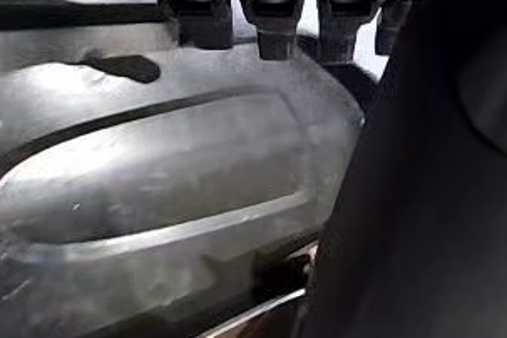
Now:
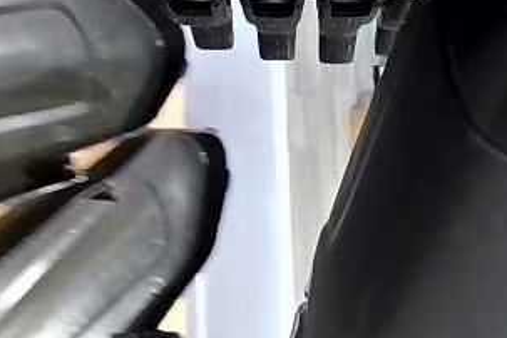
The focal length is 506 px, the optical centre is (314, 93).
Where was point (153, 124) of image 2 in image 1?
hidden
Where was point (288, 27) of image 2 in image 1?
on the gripper
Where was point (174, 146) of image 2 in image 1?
hidden
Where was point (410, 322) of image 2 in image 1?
on the gripper
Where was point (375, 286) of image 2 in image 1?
on the gripper
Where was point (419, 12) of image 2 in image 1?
on the gripper
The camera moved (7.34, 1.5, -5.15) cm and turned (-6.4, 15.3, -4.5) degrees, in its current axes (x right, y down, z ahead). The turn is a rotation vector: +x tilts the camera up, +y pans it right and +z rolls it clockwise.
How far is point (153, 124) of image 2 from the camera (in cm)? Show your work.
In image 1: hidden, so can't triangulate
Depth by eye: about 34.8 cm
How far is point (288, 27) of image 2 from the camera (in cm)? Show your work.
In image 1: it moves with the camera, so can't triangulate
Depth by eye: about 14.9 cm
